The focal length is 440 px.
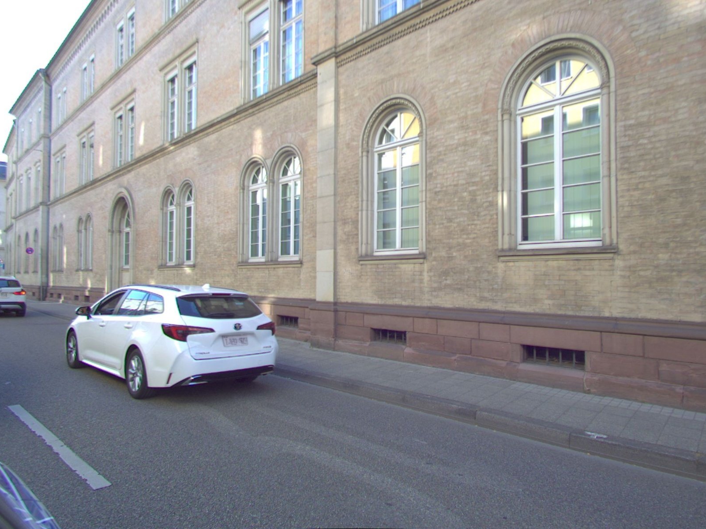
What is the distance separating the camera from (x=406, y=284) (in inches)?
301

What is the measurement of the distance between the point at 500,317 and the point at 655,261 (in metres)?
2.03

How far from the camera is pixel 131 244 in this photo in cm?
1760

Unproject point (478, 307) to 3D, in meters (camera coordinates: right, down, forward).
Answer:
(1.90, 0.63, 6.65)

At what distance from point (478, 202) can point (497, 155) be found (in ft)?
2.35

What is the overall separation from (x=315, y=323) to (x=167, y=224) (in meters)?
9.40

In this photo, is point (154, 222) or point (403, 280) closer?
point (403, 280)

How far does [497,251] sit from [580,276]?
1.18 m

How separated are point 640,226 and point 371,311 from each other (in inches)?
173

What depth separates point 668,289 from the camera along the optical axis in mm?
5016

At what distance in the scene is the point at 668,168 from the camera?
502 centimetres

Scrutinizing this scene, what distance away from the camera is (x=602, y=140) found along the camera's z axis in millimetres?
5785

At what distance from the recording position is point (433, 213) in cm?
723

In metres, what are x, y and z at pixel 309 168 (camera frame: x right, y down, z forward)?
(-0.98, -2.12, 10.03)

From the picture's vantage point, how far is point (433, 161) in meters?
7.32

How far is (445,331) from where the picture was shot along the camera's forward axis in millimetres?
6925

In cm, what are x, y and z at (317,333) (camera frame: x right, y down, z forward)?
(-71, 135, 896)

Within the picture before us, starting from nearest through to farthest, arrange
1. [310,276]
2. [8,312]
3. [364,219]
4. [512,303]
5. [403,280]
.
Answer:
[512,303] → [403,280] → [364,219] → [310,276] → [8,312]

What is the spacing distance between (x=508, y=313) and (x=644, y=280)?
1734 millimetres

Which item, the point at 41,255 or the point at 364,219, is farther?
the point at 41,255

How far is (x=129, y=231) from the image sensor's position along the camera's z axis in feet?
58.0

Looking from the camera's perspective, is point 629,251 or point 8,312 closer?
point 629,251

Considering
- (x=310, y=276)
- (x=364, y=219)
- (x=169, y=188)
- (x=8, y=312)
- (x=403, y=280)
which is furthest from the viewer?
(x=8, y=312)
